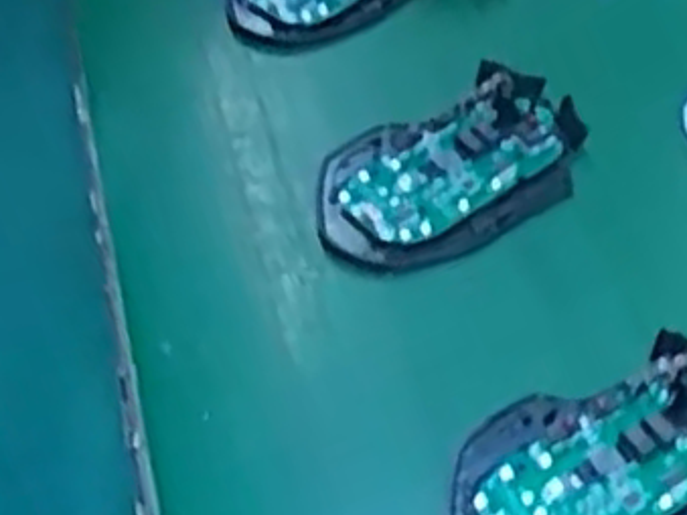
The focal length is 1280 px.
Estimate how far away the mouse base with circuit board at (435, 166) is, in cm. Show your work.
Edges: (323, 247), (572, 101)
True size ~ 11.5 cm
Size in pixels = sqrt((572 - 323)**2 + (247 - 101)**2) = 289 px
Distance = focal length * true size / size in pixels = 1280 * 11.5 / 289 = 50.9 cm
